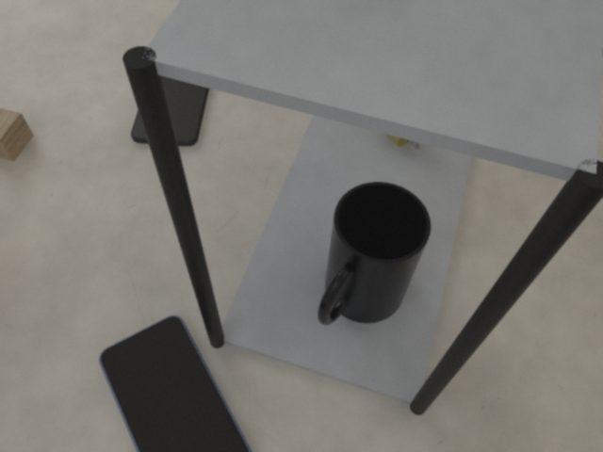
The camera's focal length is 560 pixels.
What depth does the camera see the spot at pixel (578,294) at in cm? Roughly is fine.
53 cm from the camera.
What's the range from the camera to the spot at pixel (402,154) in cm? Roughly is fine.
It's roughly 61 cm from the lens.
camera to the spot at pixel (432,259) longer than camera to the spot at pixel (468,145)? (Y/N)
Y.
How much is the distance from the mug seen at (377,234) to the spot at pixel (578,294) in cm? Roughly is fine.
20 cm
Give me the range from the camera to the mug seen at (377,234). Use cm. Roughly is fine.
I'd estimate 51 cm.
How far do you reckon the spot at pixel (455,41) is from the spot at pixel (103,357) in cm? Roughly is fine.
Roughly 39 cm.
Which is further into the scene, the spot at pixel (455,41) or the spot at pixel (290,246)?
The spot at pixel (290,246) is farther.
